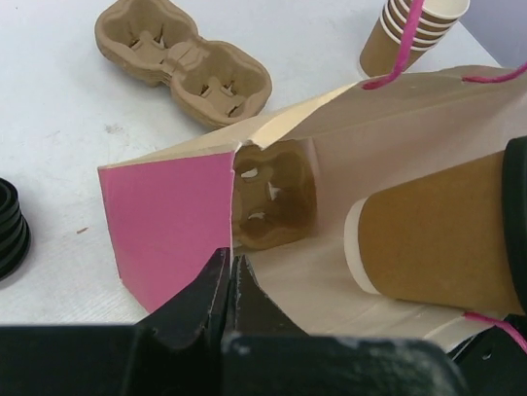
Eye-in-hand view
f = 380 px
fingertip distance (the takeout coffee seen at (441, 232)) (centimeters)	10
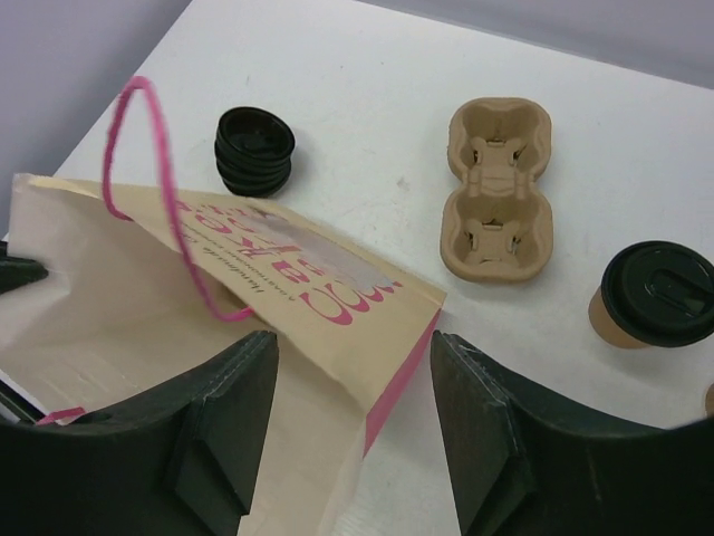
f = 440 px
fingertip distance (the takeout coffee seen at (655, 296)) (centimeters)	30
